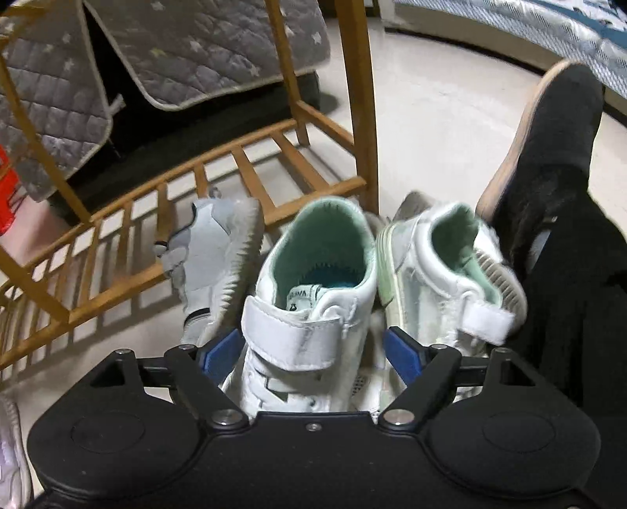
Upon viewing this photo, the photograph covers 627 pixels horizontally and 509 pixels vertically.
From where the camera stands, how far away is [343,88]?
2.139 feet

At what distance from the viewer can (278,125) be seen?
1.480 ft

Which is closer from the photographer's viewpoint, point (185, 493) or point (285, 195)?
point (185, 493)

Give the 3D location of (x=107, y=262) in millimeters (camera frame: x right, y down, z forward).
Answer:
(-340, 1, 395)

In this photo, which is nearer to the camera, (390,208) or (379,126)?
(390,208)

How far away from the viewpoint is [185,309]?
22.0cm

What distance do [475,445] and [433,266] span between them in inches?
4.97

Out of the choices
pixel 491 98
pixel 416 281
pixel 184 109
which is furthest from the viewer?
pixel 491 98

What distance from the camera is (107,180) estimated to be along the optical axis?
0.482 m

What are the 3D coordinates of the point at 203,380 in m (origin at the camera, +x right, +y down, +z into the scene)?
(-0.030, 0.032, 0.070)

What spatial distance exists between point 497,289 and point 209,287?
211 millimetres

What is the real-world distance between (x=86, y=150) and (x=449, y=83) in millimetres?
863

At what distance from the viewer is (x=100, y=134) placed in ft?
1.308

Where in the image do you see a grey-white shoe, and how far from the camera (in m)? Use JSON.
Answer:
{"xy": [214, 255], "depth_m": 0.227}

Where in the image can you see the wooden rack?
(251, 157)

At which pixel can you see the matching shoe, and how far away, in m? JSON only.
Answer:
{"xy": [443, 274], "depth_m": 0.152}

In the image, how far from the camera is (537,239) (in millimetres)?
197

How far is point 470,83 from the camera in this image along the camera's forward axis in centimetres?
60.7

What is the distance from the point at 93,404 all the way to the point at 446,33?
1.599m

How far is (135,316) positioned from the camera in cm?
31.3
